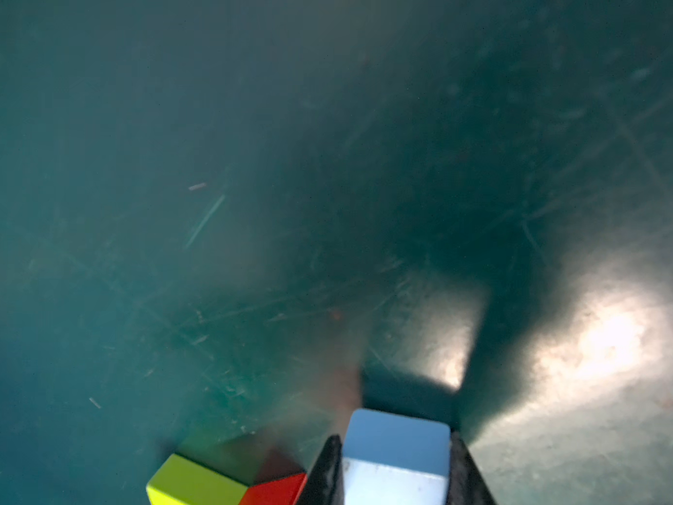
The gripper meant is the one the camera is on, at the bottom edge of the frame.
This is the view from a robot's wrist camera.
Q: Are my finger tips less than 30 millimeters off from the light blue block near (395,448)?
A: Yes
